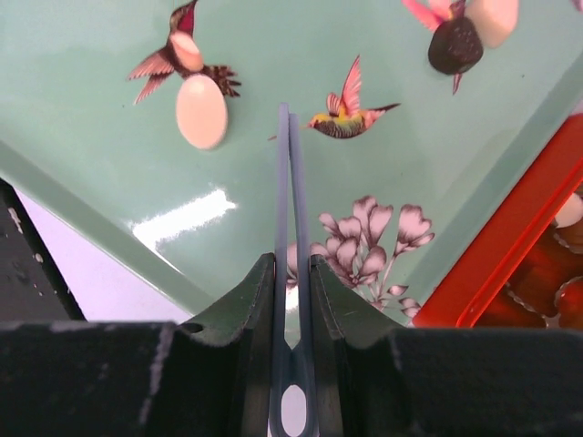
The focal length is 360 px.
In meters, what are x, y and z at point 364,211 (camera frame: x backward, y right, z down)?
(-0.226, 0.044, -0.006)

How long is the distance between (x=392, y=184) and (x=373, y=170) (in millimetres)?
15

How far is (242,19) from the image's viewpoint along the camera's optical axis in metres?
0.209

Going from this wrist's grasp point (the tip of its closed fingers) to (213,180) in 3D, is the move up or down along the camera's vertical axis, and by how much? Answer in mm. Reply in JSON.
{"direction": "up", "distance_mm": 41}

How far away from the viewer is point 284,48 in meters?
0.213

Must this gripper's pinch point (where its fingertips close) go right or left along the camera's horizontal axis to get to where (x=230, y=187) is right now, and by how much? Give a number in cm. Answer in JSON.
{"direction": "left", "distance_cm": 3.8}

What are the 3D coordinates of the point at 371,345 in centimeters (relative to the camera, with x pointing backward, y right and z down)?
(-4.0, 0.9, 1.4)

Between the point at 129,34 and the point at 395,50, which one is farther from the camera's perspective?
the point at 395,50

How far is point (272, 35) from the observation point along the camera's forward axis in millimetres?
211

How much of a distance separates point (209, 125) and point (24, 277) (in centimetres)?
14.0

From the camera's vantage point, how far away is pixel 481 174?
23.5 centimetres

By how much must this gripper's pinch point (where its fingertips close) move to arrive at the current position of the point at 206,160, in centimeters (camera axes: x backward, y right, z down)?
(-6.2, -5.2, -5.2)

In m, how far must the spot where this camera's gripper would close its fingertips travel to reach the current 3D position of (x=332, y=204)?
0.082

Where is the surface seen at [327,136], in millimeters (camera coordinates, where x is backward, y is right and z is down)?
(-219, 20, -52)

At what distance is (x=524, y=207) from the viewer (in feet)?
0.665

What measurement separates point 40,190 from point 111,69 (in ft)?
0.257

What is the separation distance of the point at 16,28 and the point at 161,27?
3.02 inches

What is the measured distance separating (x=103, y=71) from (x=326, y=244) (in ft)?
0.541

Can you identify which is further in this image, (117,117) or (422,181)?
(422,181)

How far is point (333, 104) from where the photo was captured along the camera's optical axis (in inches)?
8.60

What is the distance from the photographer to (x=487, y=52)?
0.754ft

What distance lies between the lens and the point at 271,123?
0.214 m

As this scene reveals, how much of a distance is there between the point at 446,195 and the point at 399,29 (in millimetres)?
109

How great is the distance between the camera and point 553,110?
0.231 meters
